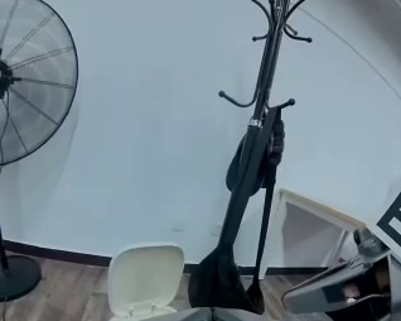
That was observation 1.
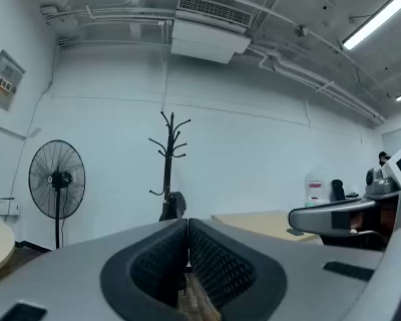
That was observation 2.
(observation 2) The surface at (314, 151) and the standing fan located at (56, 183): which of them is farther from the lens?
surface at (314, 151)
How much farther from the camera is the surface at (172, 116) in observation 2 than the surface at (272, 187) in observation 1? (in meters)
0.74
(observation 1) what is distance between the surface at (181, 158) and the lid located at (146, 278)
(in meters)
0.85
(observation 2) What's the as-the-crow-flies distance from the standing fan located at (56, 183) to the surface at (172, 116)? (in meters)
1.41
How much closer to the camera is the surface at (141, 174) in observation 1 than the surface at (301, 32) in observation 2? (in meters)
0.24
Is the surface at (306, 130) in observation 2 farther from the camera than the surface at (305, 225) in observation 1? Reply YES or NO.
YES
